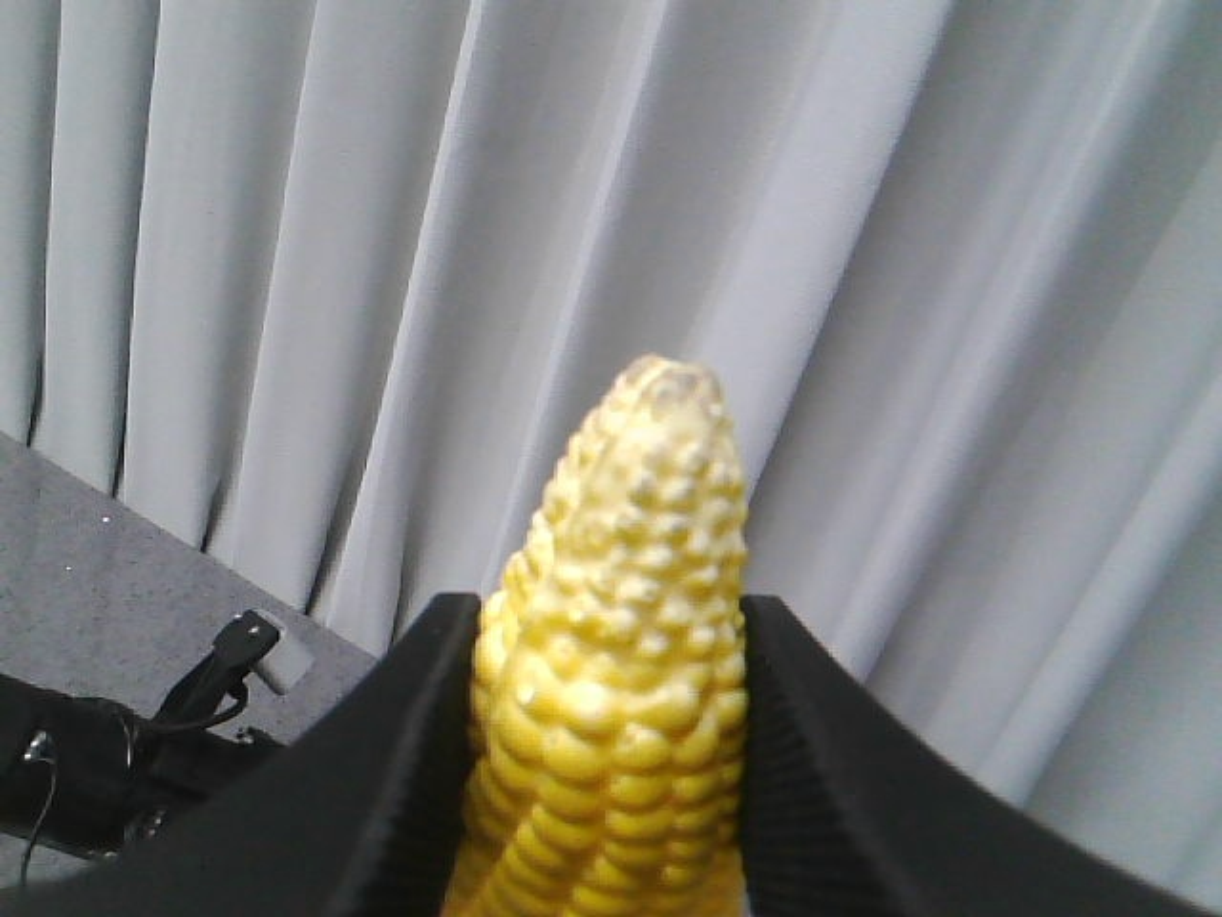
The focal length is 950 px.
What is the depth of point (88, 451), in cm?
92.3
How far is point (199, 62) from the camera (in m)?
0.704
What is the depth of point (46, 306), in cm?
87.9
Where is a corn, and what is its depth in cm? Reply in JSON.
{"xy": [608, 698], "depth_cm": 9.3}
